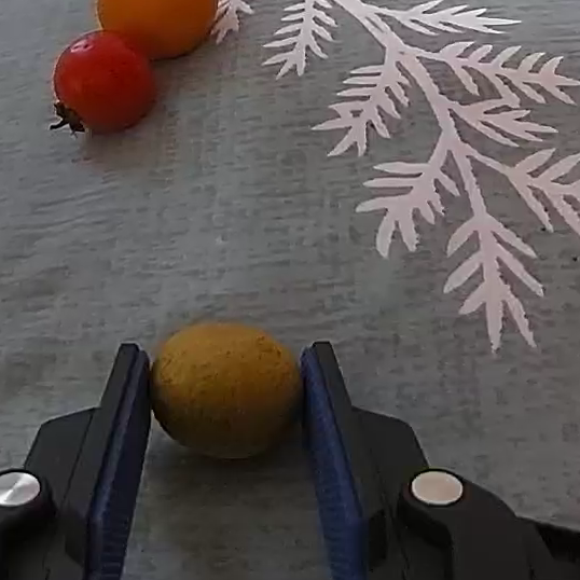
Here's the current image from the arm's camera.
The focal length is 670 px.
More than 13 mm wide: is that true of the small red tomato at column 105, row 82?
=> yes
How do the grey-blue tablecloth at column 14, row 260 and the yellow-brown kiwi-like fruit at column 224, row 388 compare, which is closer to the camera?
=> The yellow-brown kiwi-like fruit sits closer.
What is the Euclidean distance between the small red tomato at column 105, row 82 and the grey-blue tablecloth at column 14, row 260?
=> Close to 55 mm.
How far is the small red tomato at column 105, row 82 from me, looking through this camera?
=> Depth: 182 mm.
